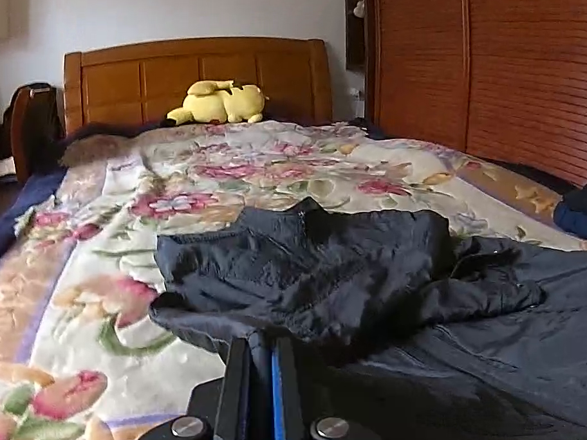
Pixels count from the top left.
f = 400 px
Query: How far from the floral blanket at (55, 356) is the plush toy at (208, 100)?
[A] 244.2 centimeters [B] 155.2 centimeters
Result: B
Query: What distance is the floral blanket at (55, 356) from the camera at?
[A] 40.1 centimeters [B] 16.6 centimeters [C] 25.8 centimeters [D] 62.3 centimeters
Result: A
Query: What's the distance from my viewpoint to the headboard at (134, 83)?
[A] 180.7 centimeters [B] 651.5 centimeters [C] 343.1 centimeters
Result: A
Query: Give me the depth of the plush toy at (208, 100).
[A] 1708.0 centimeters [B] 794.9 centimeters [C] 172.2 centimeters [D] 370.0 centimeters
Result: C
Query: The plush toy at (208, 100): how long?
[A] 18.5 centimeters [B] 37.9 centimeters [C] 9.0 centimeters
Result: B
